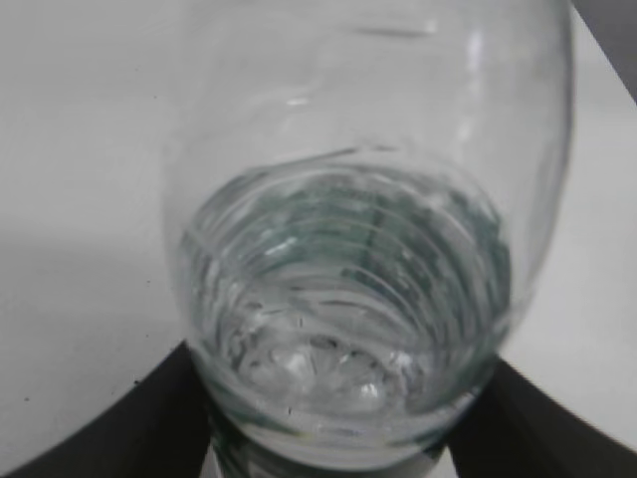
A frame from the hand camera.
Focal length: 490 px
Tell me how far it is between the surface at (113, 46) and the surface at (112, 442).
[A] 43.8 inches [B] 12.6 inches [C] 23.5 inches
[B]
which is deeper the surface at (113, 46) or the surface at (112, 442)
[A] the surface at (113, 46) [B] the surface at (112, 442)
[A]
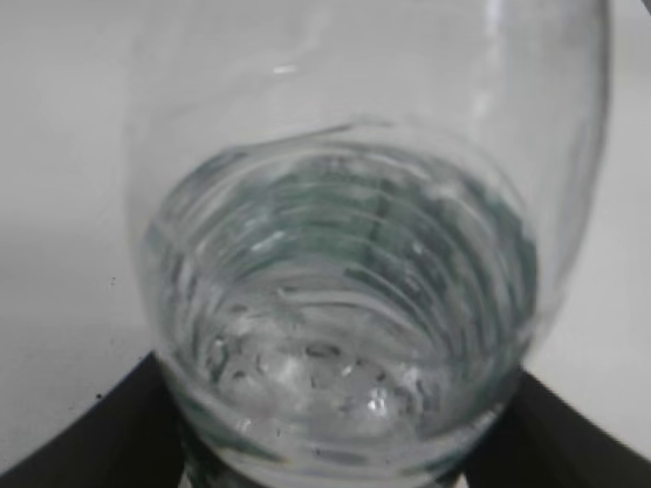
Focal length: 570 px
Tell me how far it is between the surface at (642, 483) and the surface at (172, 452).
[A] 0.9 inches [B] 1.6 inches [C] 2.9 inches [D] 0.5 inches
[C]
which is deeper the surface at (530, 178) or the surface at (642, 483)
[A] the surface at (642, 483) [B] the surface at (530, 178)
[B]
